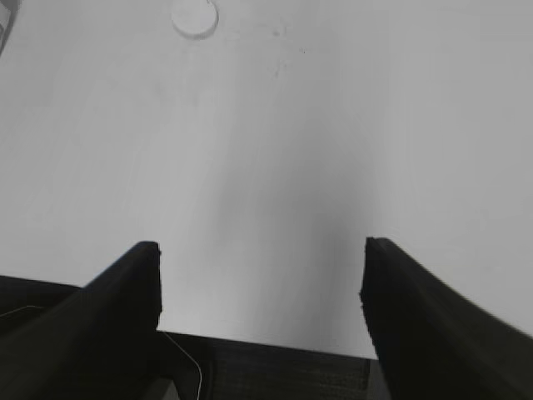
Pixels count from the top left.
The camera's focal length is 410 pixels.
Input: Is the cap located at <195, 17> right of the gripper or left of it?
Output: Left
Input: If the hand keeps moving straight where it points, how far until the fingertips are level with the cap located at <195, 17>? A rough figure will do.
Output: 29 centimeters
